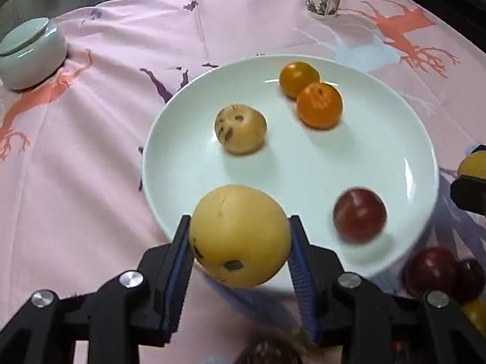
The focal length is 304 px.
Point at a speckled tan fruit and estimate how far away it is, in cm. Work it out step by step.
Pixel: (240, 130)
Edges: (213, 130), (267, 130)
Span in the image = 267 − 213 = 54 px
Real span ≈ 4.7 cm
Distance = focal length × real span ÷ span in the image = 304 × 4.7 ÷ 54 = 26.5 cm
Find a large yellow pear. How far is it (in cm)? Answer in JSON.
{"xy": [239, 235], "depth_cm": 9.3}
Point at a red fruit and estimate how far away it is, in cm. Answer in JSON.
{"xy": [358, 215], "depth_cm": 19.2}
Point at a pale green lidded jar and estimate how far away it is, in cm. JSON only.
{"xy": [30, 52], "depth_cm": 38.0}
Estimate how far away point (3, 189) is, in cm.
27.2
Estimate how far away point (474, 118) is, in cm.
28.1
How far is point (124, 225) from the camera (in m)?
0.240
